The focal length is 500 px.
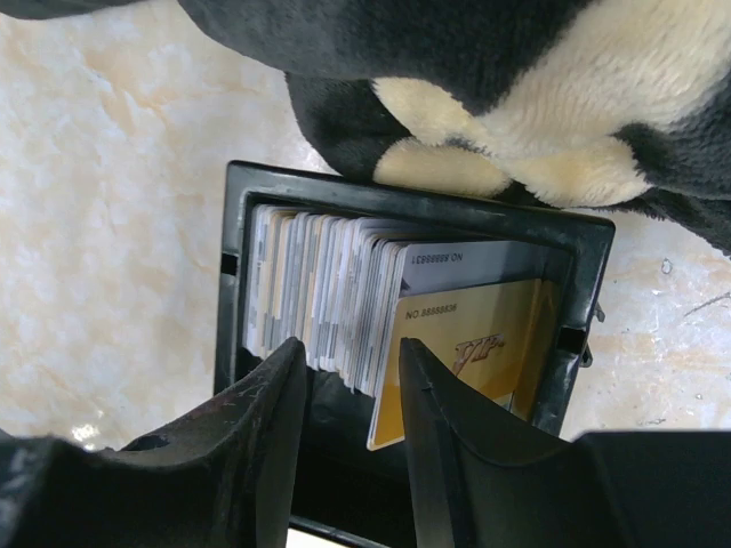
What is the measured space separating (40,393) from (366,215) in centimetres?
29.4

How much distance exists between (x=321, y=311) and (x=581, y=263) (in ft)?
0.26

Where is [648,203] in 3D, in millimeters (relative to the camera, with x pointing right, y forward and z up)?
(95, 165, 24)

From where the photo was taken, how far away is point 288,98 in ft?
0.76

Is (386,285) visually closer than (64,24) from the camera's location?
Yes

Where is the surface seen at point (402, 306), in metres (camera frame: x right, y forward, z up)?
(0.011, 0.145, -0.010)

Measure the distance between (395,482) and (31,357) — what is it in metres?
0.25

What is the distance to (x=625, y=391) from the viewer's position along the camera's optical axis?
0.21 m

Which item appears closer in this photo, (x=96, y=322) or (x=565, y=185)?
(x=565, y=185)

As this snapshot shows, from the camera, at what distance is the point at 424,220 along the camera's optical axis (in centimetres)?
14.8

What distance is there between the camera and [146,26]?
0.25 m

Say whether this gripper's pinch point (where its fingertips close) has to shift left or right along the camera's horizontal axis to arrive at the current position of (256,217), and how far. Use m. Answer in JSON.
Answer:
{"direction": "left", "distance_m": 0.033}

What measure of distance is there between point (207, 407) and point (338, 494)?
0.17 m

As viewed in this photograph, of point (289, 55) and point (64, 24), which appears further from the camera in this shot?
point (64, 24)

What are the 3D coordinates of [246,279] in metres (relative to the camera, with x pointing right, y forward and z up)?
(-0.041, 0.170, -0.002)

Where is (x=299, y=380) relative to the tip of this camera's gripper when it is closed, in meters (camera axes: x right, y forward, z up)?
(-0.014, -0.021, -0.006)

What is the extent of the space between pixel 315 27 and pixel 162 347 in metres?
0.24

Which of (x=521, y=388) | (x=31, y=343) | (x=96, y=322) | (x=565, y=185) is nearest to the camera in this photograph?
(x=565, y=185)

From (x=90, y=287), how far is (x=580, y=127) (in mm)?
287

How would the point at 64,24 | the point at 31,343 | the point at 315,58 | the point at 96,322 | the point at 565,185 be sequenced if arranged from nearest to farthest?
the point at 315,58
the point at 565,185
the point at 64,24
the point at 96,322
the point at 31,343

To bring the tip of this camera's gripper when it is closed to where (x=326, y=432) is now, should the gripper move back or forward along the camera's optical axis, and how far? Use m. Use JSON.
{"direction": "forward", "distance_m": 0.097}

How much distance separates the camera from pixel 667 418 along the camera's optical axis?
21.0 centimetres

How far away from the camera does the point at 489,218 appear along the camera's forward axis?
141 mm

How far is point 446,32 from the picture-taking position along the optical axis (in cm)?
7.6

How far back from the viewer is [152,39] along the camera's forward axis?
0.809ft

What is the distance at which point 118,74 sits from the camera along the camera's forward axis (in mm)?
257

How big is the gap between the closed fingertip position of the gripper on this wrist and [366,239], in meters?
0.03
